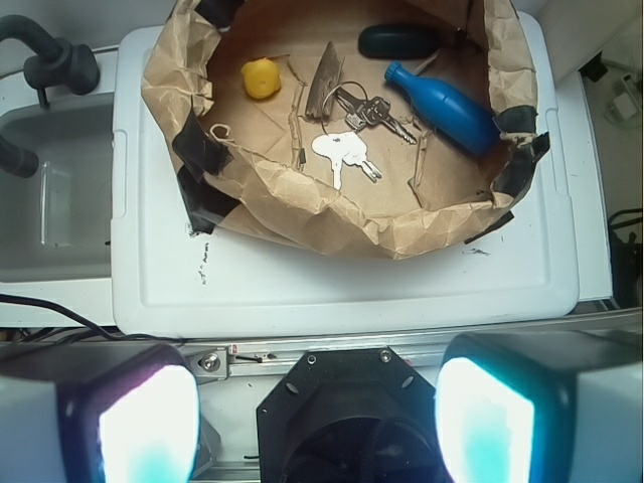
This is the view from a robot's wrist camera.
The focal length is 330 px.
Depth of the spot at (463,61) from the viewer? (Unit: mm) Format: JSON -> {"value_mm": 267}
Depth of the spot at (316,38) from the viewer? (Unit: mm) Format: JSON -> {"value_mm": 293}
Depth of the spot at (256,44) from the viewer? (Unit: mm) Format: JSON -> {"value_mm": 292}
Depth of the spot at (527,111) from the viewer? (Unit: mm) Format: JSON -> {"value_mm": 187}
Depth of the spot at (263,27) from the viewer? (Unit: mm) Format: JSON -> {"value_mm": 283}
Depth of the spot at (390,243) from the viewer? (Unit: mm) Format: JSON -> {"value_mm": 183}
